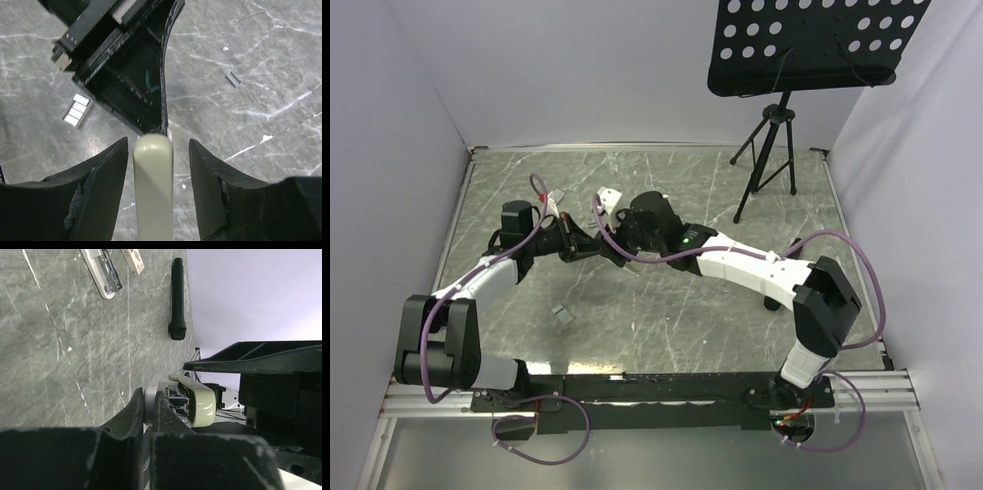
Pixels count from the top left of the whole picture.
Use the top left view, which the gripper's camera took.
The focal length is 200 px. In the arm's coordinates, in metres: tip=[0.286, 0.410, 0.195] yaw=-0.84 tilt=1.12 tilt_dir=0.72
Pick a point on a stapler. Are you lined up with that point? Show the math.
Stapler: pixel (153, 190)
Going straight down, the gripper lands at: (157, 143)
Offset right in the picture ≈ -0.003 m
Offset up in the picture ≈ -0.033 m
Picture right, in the arm's axes = (cos(yaw), sin(yaw)) = (cos(-0.84), sin(-0.84)) = (0.667, -0.745)
Picture up, in the arm's axes = (-sin(yaw), cos(yaw)) = (0.745, 0.667)
Move = offset right × picture right + offset up × picture up = -0.003 × (0.667, -0.745) + (-0.033) × (0.745, 0.667) = (-0.027, -0.020) m
New position = tip + move = (0.286, 0.410) + (-0.027, -0.020) = (0.259, 0.390) m
Length of the move = √((-0.027)² + (-0.020)²) = 0.034 m
Lined up (within 0.02 m)? 0.034 ≥ 0.02, so no
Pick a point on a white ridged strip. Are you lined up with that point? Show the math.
White ridged strip: pixel (78, 108)
Going straight down, the gripper lands at: (157, 143)
Offset right in the picture ≈ -0.139 m
Offset up in the picture ≈ 0.080 m
Picture right, in the arm's axes = (cos(yaw), sin(yaw)) = (cos(-0.84), sin(-0.84)) = (0.667, -0.745)
Picture up, in the arm's axes = (-sin(yaw), cos(yaw)) = (0.745, 0.667)
Move = offset right × picture right + offset up × picture up = -0.139 × (0.667, -0.745) + 0.080 × (0.745, 0.667) = (-0.033, 0.157) m
New position = tip + move = (0.286, 0.410) + (-0.033, 0.157) = (0.253, 0.567) m
Length of the move = √((-0.033)² + 0.157²) = 0.160 m
Lined up (within 0.02 m)? 0.160 ≥ 0.02, so no
